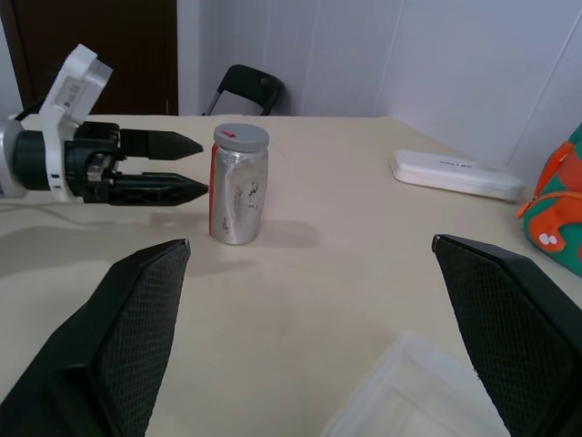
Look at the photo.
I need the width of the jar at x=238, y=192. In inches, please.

About 1.9 in across.

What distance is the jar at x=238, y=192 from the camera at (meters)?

Roughly 0.312 m.

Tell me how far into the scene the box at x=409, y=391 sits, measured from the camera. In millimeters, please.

Around 233 mm.

